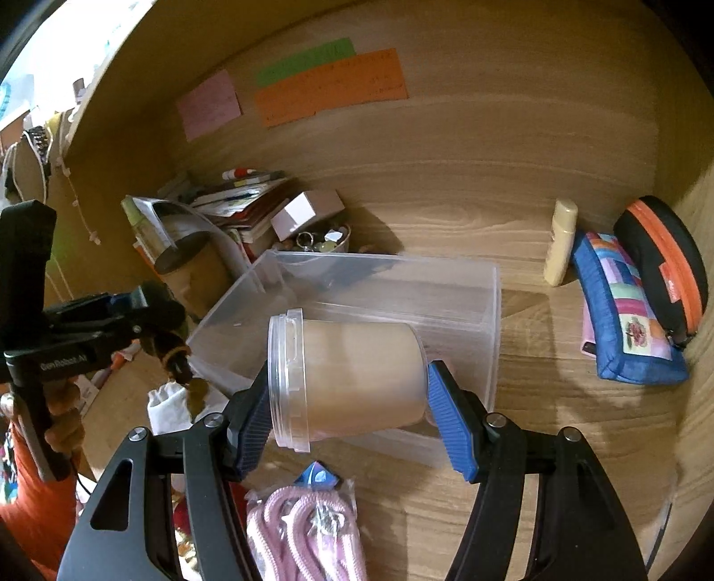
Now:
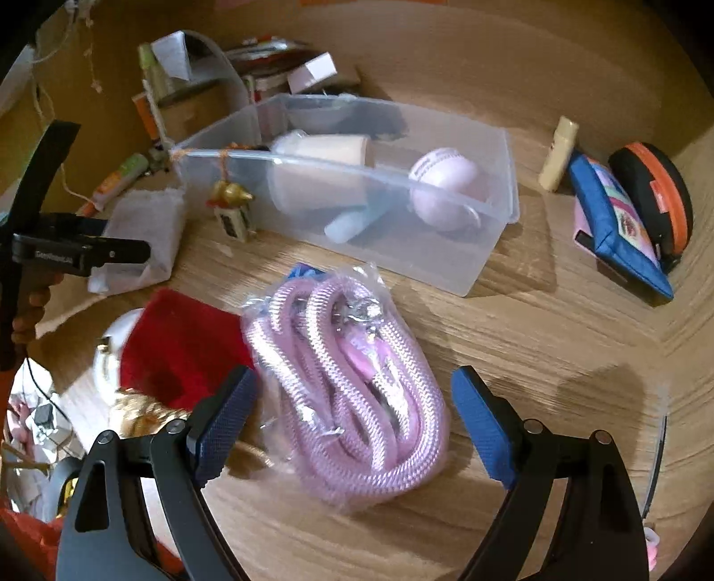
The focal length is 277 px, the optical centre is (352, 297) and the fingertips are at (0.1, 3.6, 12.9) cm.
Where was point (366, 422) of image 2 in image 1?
out of view
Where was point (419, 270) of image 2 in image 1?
[416, 452]
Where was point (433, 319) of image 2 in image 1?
[425, 496]
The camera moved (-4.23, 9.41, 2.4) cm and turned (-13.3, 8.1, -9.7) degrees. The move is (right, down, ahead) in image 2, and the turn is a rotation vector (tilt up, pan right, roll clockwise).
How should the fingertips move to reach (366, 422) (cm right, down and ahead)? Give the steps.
Match in image 1: out of view, so can't triangulate
Estimated depth ≈ 10.9 cm
Right of the camera ≈ 0.6 cm
Down from the camera ≈ 5.3 cm
Offset = (right, down, depth) - fingertips = (0.6, 5.3, 10.9) - (0.1, 3.6, 12.9) = (0.5, 1.7, -2.0) cm
Between the fingers? maybe
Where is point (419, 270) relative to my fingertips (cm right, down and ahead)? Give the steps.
Match in image 1: (416, 452)
Lens distortion: too large to triangulate
Estimated depth ≈ 17.4 cm
Right of the camera = (x - centre x) × depth / focal length = (419 - 352) × 17.4 / 277 = 4.2 cm
Down from the camera = (y - centre y) × depth / focal length = (270 - 297) × 17.4 / 277 = -1.7 cm
Offset = (right, down, depth) - fingertips = (4.2, -1.7, 17.4) - (0.1, 3.6, 12.9) = (4.1, -5.3, 4.5) cm
Between the fingers? no
